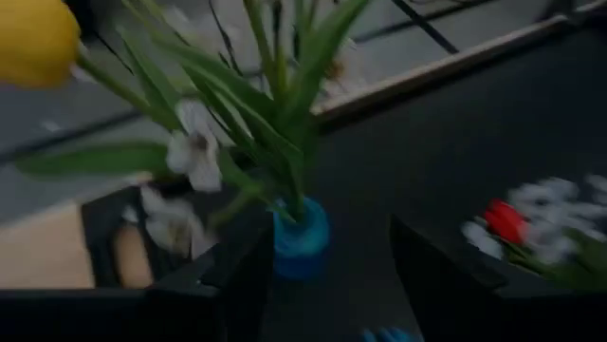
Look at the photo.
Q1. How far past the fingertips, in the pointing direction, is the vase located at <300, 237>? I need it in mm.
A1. 139

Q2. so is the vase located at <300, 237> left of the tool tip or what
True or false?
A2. True.

